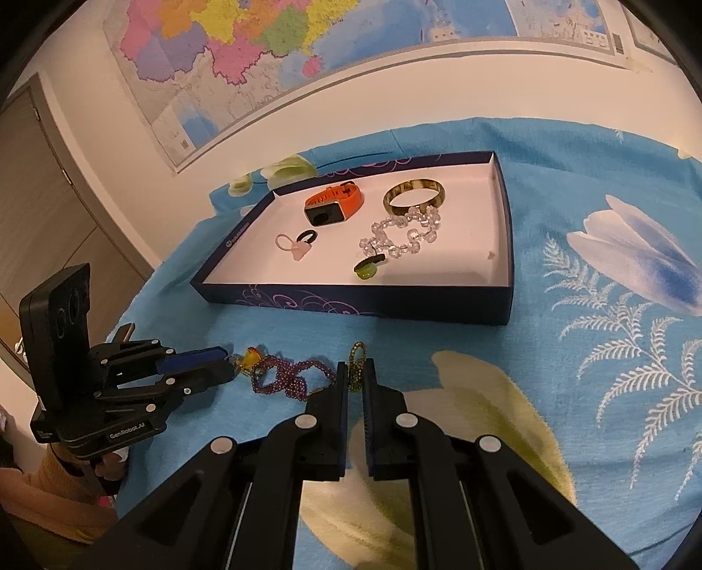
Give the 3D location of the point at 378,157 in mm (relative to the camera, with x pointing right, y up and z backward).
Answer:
(36, 203, -334)

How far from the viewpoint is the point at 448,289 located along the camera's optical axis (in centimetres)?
12.8

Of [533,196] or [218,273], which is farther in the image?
[218,273]

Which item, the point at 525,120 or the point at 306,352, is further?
the point at 525,120

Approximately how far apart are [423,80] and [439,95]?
0.029 meters

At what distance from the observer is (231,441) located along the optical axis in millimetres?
66

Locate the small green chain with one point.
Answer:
(358, 366)

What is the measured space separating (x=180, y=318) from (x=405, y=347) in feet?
0.906

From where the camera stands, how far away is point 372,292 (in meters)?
0.153

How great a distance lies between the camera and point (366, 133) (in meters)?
0.337

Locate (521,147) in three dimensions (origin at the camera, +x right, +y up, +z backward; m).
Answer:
(0.202, 0.186, -0.235)

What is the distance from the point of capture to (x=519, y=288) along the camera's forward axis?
0.146m

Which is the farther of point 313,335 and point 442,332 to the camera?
point 313,335

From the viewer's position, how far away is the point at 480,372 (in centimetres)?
12.4

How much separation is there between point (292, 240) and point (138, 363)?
7.76 inches

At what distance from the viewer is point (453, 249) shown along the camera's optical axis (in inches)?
7.34

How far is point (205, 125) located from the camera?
0.404 metres

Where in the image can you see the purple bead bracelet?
(285, 377)

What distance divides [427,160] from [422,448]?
27.1 cm
